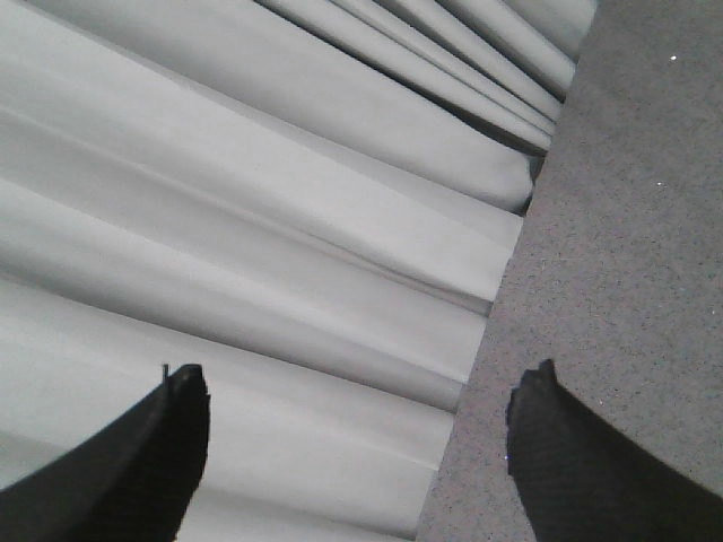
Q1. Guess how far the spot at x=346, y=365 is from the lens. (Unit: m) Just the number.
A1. 0.666

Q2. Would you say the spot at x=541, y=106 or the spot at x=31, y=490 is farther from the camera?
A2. spot at x=541, y=106

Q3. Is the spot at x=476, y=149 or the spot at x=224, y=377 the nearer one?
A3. spot at x=224, y=377

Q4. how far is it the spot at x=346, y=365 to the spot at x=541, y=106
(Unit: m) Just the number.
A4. 0.474

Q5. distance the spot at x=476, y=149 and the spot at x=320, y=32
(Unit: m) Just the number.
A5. 0.268

